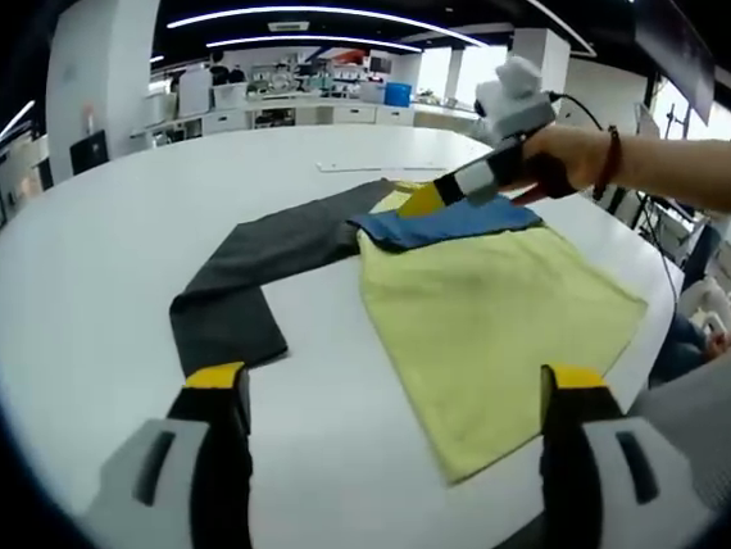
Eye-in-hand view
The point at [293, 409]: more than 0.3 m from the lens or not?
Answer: No.
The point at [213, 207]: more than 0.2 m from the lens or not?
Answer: Yes.
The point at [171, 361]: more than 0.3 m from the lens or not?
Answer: No.
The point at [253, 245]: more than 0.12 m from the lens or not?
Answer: Yes.
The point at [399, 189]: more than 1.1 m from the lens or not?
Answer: No.
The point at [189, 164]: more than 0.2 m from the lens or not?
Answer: Yes.
